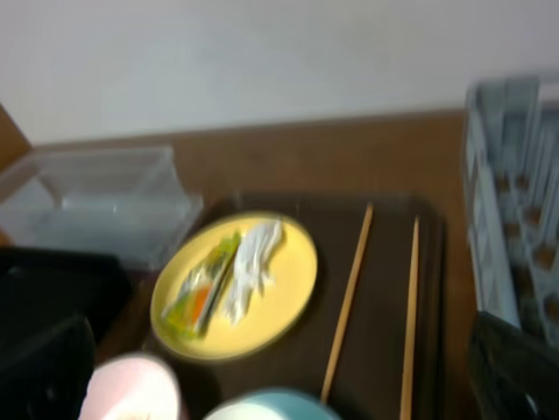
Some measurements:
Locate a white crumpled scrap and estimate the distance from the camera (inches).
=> (x=253, y=263), 16 in
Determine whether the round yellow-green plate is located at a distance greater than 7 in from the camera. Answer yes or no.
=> Yes.
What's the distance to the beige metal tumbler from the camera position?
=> Not in the image.
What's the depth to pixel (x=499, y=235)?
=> 10 in.
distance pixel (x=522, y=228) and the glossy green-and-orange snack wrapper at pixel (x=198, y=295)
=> 13 in.
